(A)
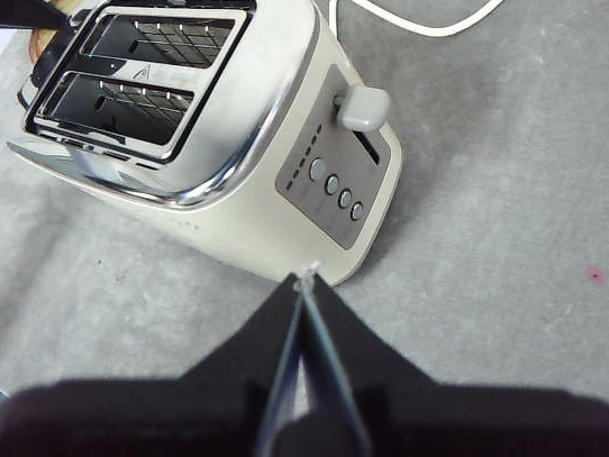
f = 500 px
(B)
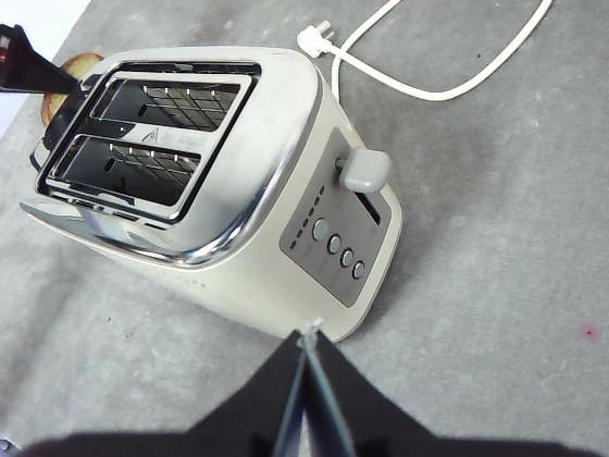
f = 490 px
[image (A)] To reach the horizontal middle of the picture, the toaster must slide right.
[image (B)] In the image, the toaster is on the left.
